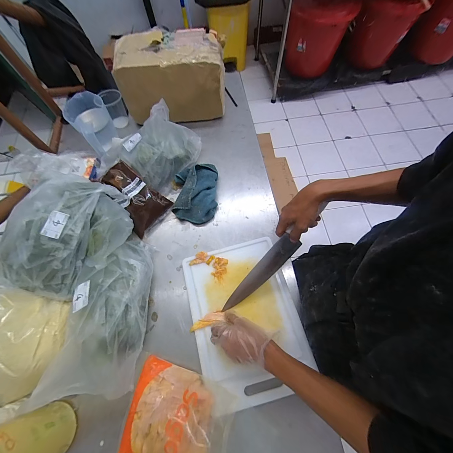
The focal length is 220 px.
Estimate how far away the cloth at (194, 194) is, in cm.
65.2
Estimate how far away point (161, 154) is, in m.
0.645
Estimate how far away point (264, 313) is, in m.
0.517
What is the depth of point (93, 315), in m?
0.433
